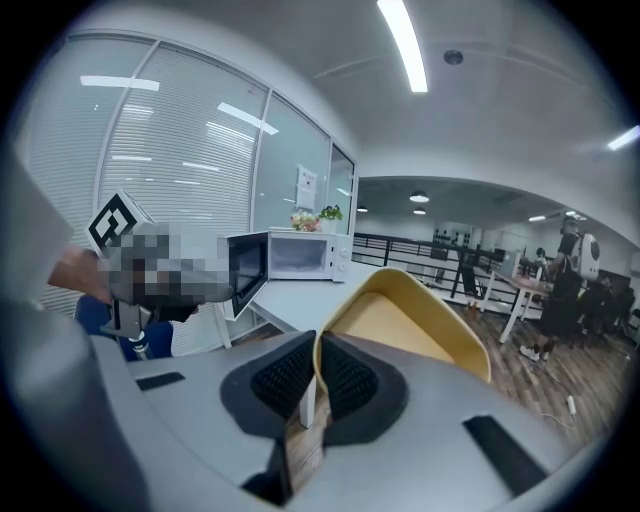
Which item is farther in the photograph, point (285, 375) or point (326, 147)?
point (326, 147)

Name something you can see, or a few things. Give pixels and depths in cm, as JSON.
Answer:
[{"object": "microwave", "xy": [305, 255], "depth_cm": 79.9}, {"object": "container", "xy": [410, 320], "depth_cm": 14.2}]

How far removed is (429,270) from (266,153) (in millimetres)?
3525

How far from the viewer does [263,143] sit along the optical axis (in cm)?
109.7

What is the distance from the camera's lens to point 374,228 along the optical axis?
4.315 metres

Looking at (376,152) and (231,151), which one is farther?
(376,152)

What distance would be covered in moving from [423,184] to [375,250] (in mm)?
2206

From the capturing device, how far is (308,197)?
1.711 meters

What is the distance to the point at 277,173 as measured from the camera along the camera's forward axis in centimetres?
130.3

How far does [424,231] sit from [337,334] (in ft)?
14.348

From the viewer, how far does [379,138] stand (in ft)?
7.980

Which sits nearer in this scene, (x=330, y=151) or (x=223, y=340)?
(x=223, y=340)

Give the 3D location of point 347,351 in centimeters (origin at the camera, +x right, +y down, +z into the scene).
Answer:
(1.5, 5.5, 7.8)

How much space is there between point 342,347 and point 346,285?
0.701m

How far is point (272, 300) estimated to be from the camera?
0.550 m

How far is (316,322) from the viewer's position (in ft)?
1.458

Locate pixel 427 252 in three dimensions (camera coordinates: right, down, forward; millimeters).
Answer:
(2350, -85, 2960)

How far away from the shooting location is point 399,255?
10.927 feet
